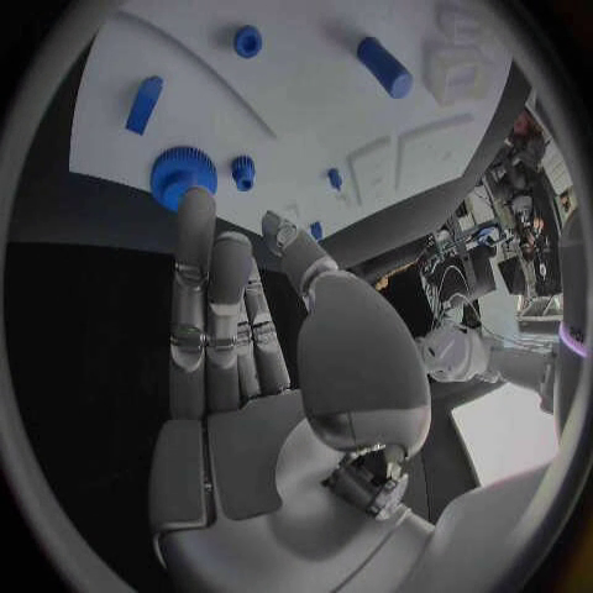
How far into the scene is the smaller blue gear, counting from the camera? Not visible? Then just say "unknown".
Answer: 0.124 m
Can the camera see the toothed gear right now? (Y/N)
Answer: Y
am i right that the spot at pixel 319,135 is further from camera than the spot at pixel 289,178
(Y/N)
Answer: N
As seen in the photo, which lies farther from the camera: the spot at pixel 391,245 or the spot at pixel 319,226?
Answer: the spot at pixel 391,245
